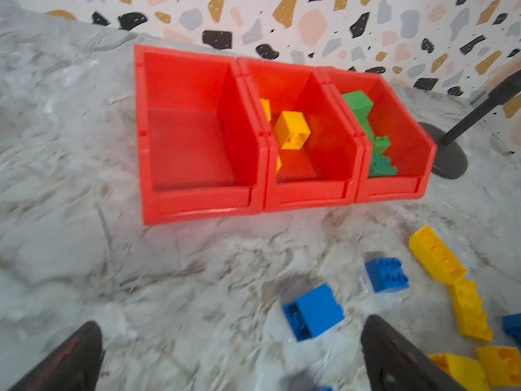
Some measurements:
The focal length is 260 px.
Input: Which direction in the picture, right or left, would the blue cube seen at (315, 311) travel if it were pushed directly toward the gripper?
Output: left
Input: If the photo were rotated 90 degrees counterclockwise, would the yellow brick seen at (441, 264) appear below or above the yellow cube seen at (292, 128)?
Output: above
Input: If the blue cube seen at (315, 311) were moved to exactly where the yellow cube seen at (292, 128) is, would it look bigger in the photo?
Output: no
Input: Measuring each object's horizontal distance from the right edge of the image, which is farther, the yellow brick seen at (441, 264) or the blue cube seen at (315, 311)?
Output: the blue cube
